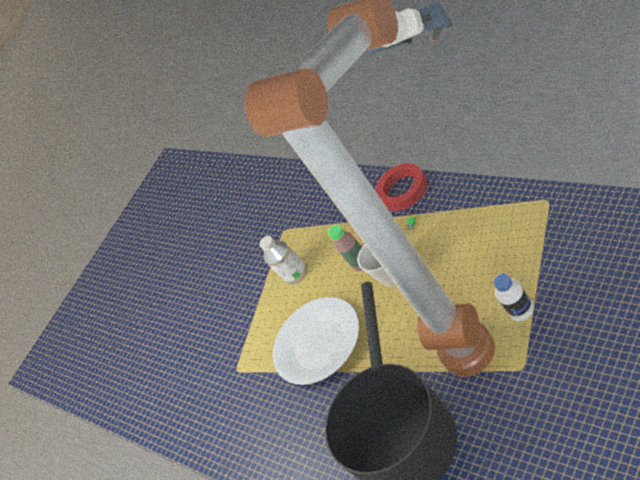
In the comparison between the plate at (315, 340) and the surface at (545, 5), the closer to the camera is the plate at (315, 340).
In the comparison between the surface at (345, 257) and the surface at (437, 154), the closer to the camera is the surface at (345, 257).
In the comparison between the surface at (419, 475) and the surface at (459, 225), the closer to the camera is the surface at (419, 475).
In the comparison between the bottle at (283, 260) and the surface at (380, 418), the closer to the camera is the surface at (380, 418).
